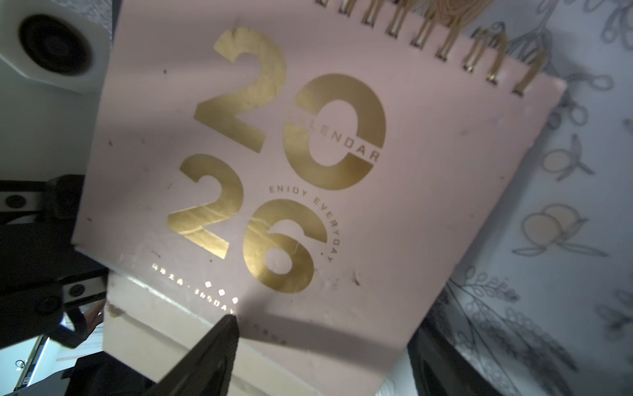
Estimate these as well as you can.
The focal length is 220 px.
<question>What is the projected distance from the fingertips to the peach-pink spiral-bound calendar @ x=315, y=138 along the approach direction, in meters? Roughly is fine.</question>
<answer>0.01 meters</answer>
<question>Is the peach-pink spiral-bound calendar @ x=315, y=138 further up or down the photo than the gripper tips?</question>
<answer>up</answer>
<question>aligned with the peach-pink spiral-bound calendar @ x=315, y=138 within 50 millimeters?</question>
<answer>no</answer>
